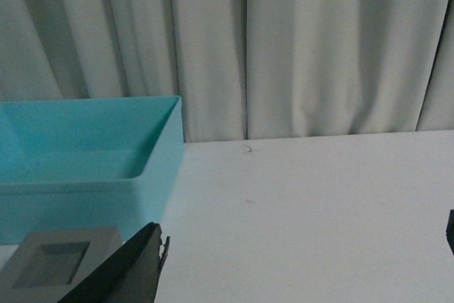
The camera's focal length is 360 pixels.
Question: what move, relative to the hand itself, reaches the square-recess cube at (x=52, y=266)
A rough figure will do. Tell me briefly.
Answer: Go 21 centimeters to the left, 21 centimeters down and 16 centimeters forward.

